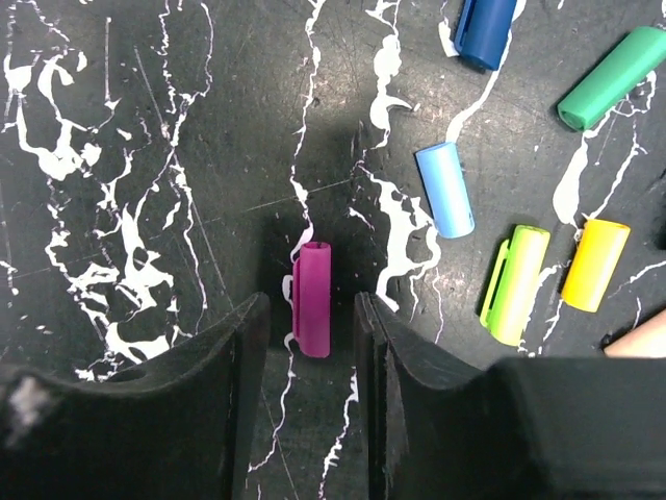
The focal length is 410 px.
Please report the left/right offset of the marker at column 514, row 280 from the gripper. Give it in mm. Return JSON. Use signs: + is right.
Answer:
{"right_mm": 70}
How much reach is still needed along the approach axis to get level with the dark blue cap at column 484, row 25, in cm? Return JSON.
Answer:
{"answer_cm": 4.2}
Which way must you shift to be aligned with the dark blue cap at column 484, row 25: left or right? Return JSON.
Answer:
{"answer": "right"}
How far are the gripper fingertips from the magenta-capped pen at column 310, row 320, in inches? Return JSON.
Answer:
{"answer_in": 0.3}
